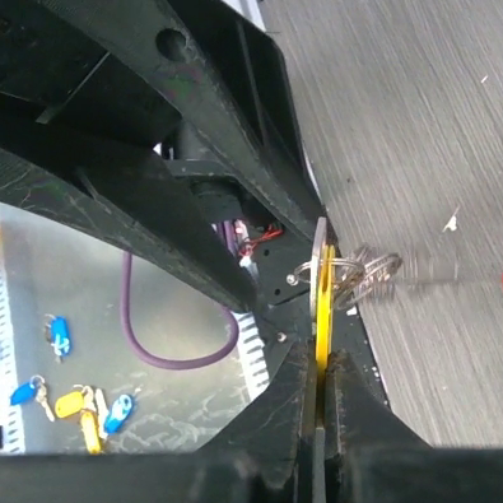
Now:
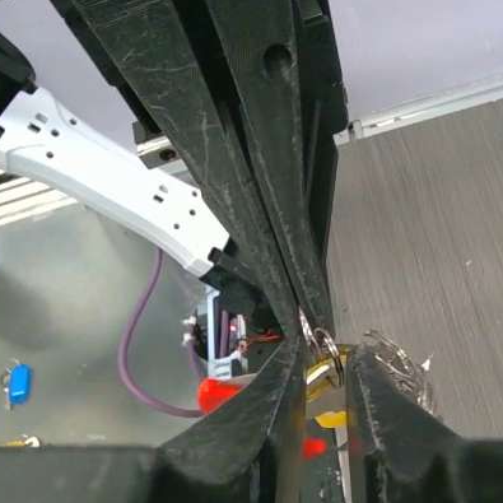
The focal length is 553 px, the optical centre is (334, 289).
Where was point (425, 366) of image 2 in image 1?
[451, 225]
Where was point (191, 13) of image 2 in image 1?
moved
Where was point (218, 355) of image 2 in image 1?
hidden
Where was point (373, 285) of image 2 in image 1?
[374, 141]
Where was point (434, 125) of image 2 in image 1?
out of view
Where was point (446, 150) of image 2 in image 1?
out of view
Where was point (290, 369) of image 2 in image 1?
on the gripper
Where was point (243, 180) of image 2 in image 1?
moved
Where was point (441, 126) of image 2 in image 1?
out of view
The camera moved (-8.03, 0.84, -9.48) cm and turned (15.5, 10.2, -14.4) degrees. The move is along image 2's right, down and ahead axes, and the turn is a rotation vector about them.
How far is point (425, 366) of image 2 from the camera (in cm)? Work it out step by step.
Same point in image 1: (451, 225)
Lens distortion: small
Without the rotation = (451, 225) rotated by (-15.5, -10.2, 14.4) degrees = (345, 393)
Parallax in x = 345 - 425 = -80 px
Pixels from centre = 345 - 334 = 11 px
Depth = (focal length * move right - pixels from centre * move ahead) / parallax = (553 * (-8.03) - 11 * (-9.48)) / (-80) = (-4440.59 - (-104.28)) / (-80) = -4336.31 / (-80) = 54.2 cm
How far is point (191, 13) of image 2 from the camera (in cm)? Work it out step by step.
Same point in image 1: it moved, so can't triangulate
Depth ~ 13.5 cm
